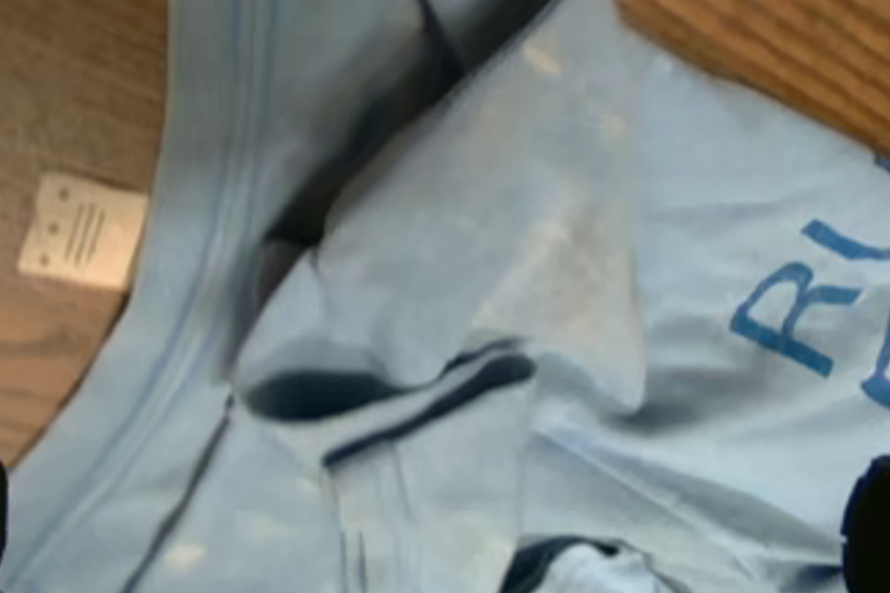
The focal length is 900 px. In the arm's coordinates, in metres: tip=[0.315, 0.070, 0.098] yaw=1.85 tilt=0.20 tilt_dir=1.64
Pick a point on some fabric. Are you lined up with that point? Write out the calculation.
Fabric: at (548, 322)
Where the gripper would land: (331, 94)
Offset right in the picture: about 0.045 m
Offset up in the picture: about -0.053 m
Picture right, in the arm's axes = (cos(yaw), sin(yaw)) = (cos(1.85), sin(1.85)) = (-0.276, 0.961)
Picture up, in the arm's axes = (-sin(yaw), cos(yaw)) = (-0.961, -0.276)
Move = offset right * picture right + offset up * picture up = 0.045 * (-0.276, 0.961) + (-0.053) * (-0.961, -0.276) = (0.039, 0.058) m
Goal = tip + move = (0.315, 0.070) + (0.039, 0.058) = (0.354, 0.128) m
Length of the move = sqrt(0.039^2 + 0.058^2) = 0.070 m
Lined up (within 0.02 m)? 0.070 >= 0.02, so no
